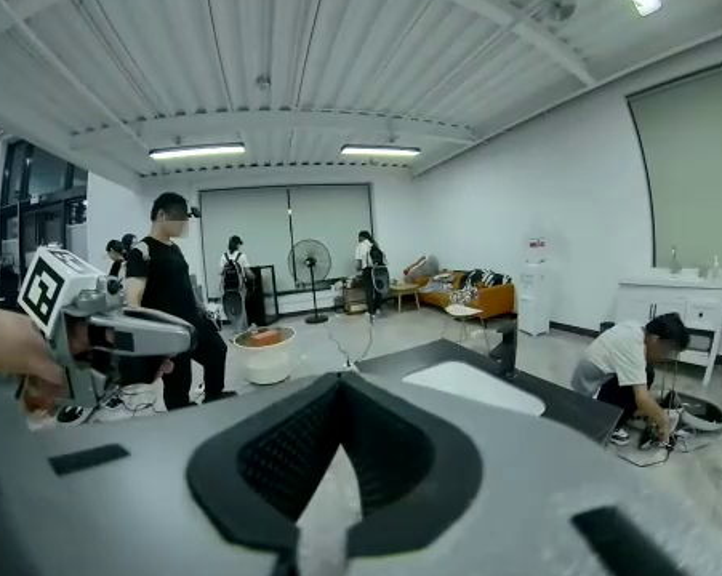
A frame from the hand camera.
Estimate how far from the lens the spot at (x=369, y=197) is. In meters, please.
Its depth is about 5.007 m.
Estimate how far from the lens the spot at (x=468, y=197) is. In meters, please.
Its depth is about 3.892 m.
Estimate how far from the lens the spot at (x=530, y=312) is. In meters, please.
Its depth is about 2.756 m.
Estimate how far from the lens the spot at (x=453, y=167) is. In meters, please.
Its depth is about 4.024 m.
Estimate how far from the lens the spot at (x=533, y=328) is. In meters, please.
Its depth is about 2.734 m.
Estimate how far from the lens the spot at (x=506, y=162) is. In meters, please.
Its depth is about 3.024 m.
